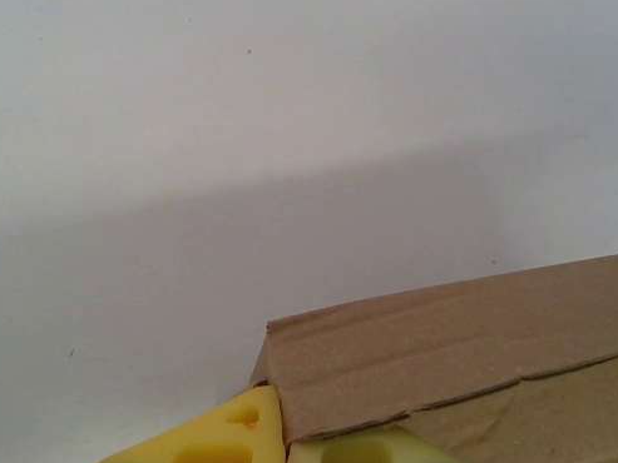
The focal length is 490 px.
Compute the depth of the point at <204, 30> in camera coordinates. I need it in cm. Use a full sentence.
The distance from the camera to the point at <204, 30> is 23.0 centimetres.
Am I right that the point at <73, 377> is closer to the camera than the point at <69, 60>, or not? Return a boolean.
true
What's the camera's distance to the point at <227, 180>? I need it in cm. Use a full sentence.
As far as I can tell, the point at <227, 180> is 21.1 centimetres from the camera.
How far is the point at <49, 152> from me, looking through this camera? I need it in cm. Use a full sentence.
From the lens, the point at <49, 152> is about 19.5 centimetres away.
Range to the point at <293, 224>? I need it in cm. Use a full sentence.
The distance from the camera to the point at <293, 224> comes out to 21.2 centimetres.
The point at <285, 215> — depth? I need it in cm. Use a full sentence.
In this image, the depth of the point at <285, 215> is roughly 21.2 centimetres.
